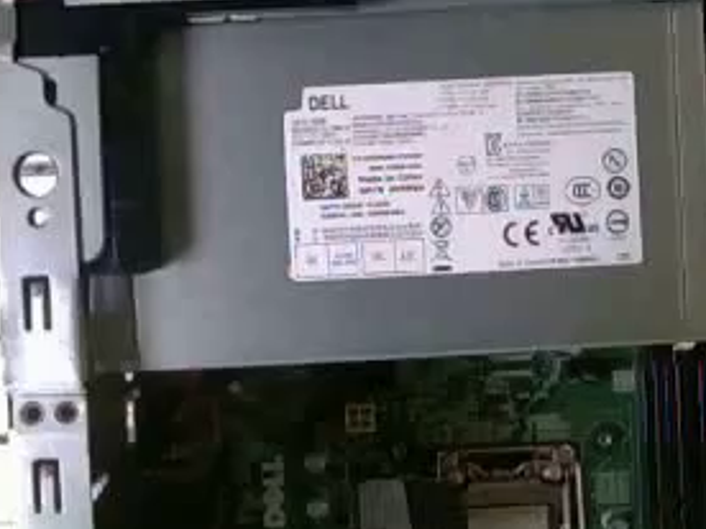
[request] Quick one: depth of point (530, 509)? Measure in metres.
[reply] 0.373 metres.
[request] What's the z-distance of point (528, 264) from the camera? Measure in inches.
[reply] 8.9 inches.
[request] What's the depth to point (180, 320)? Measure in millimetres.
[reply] 224 millimetres.
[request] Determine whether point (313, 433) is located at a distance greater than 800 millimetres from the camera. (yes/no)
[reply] No.
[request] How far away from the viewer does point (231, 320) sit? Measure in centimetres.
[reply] 22.5 centimetres.
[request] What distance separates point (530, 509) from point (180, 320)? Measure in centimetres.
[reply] 19.6 centimetres.
